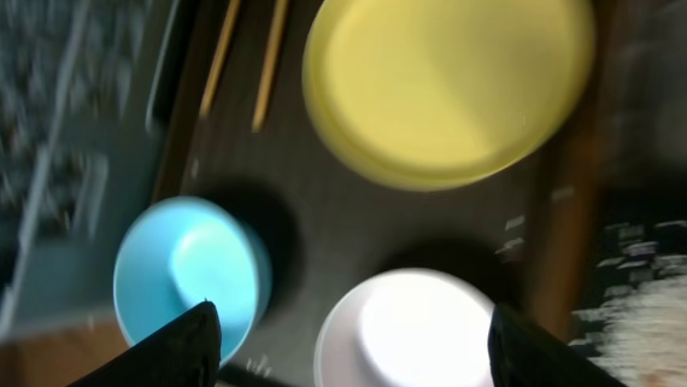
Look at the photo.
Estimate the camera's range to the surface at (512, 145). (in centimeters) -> around 26.2 cm
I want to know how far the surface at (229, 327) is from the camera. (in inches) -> around 12.1 in
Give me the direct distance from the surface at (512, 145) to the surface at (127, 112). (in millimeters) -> around 282 mm
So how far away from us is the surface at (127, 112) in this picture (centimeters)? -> around 29.7 cm
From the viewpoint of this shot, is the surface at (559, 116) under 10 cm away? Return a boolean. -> false
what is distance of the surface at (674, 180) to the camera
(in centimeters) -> around 23.8 cm
